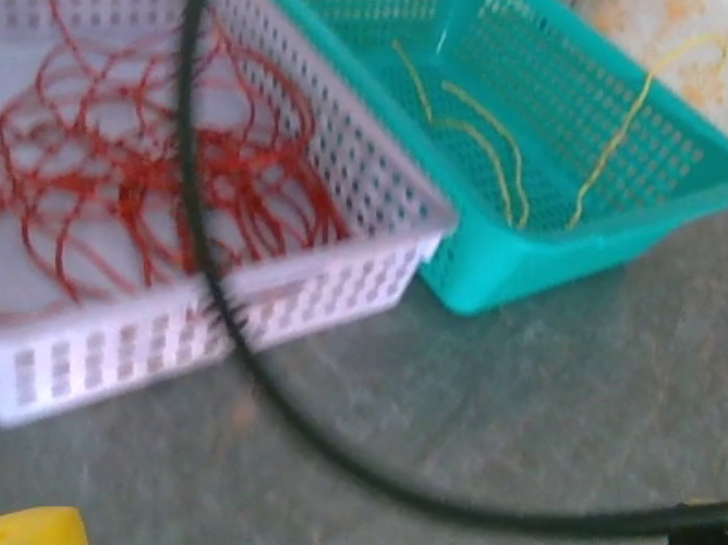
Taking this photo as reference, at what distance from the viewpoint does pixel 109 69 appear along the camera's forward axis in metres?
0.51

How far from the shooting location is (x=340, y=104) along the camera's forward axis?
46.3cm

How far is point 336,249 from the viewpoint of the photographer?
358mm

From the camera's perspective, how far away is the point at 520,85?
25.01 inches

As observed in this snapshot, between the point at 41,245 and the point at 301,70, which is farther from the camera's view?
the point at 301,70

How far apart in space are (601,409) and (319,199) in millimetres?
227

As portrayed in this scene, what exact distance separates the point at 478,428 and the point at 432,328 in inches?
2.82

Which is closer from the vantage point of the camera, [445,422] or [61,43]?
[445,422]

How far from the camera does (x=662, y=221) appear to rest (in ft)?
1.38

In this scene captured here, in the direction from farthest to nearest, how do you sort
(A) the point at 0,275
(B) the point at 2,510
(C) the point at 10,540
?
(A) the point at 0,275, (B) the point at 2,510, (C) the point at 10,540

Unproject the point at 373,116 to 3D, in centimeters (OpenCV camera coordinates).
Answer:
(0.6, -9.5, 44.2)

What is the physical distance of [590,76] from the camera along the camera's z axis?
0.58 meters

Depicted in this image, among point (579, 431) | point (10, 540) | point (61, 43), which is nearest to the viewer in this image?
point (10, 540)

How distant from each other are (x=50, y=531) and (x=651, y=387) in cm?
45.1

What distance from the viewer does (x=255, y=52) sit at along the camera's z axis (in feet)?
1.72

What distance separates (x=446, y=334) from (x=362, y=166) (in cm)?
11.9

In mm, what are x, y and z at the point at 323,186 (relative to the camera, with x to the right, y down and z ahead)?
(-28, -59, 498)

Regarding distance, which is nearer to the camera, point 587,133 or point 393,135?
point 393,135

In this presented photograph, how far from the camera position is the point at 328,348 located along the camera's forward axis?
1.379 ft

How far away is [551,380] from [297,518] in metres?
0.19

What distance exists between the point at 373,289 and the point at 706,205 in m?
0.21

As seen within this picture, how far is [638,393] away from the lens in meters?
0.47

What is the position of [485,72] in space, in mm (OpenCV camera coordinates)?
(112, -183, 663)
